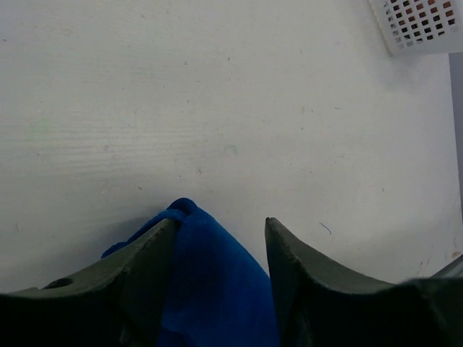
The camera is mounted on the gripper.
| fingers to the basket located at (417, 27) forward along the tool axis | 30.4 centimeters |
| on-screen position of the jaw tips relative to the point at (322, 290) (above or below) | above |
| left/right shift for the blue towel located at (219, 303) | left by 0.2 centimeters |
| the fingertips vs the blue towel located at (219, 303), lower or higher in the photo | higher |
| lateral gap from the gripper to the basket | right by 24.6 centimeters |
